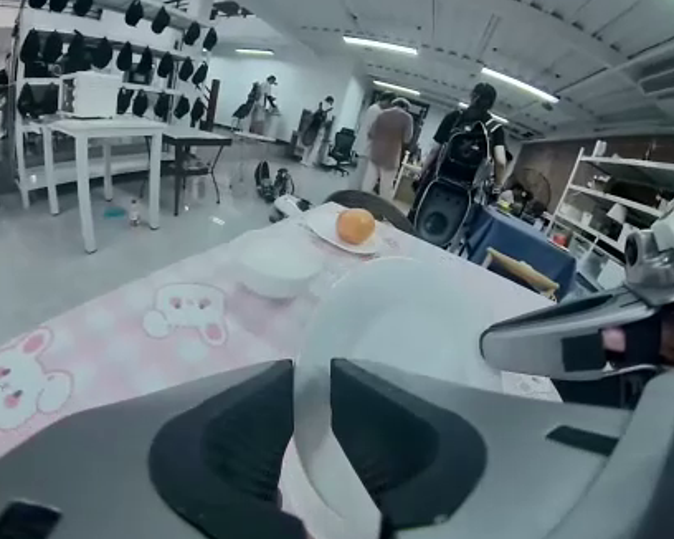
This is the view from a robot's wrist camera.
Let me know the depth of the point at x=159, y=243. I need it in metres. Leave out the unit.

1.426

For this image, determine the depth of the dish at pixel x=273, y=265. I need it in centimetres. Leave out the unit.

24.7

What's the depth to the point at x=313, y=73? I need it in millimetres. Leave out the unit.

4542

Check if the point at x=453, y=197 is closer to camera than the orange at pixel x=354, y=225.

no

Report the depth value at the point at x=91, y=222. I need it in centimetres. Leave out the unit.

102.8

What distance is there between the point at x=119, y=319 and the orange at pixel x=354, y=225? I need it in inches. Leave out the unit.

14.3

